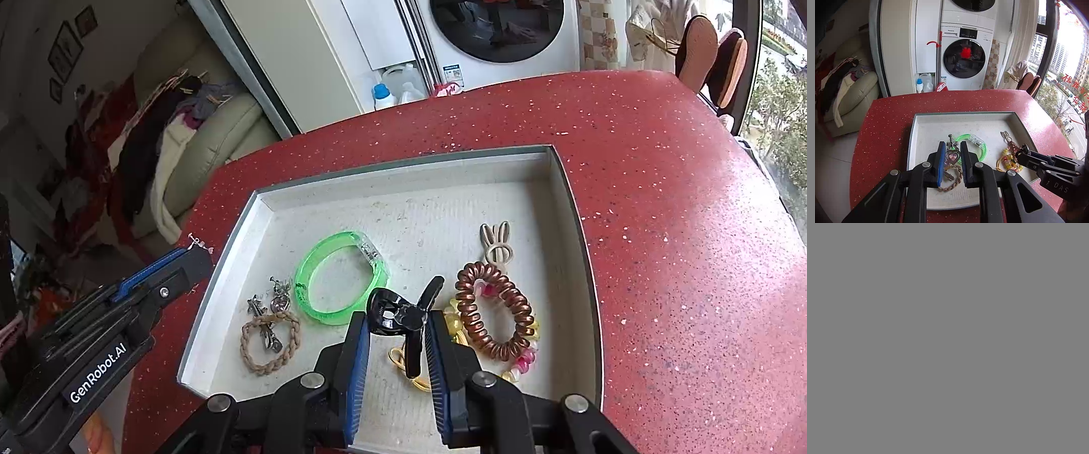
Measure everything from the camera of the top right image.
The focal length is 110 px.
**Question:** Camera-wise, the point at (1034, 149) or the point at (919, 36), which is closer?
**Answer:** point at (1034, 149)

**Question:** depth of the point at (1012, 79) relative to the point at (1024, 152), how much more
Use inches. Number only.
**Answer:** 29.8

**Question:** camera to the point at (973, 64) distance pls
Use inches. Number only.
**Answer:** 44.0

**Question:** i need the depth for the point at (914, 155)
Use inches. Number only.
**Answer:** 8.0

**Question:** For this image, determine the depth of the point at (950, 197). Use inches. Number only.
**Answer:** 6.0

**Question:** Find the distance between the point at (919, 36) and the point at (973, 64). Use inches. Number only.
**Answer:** 27.8

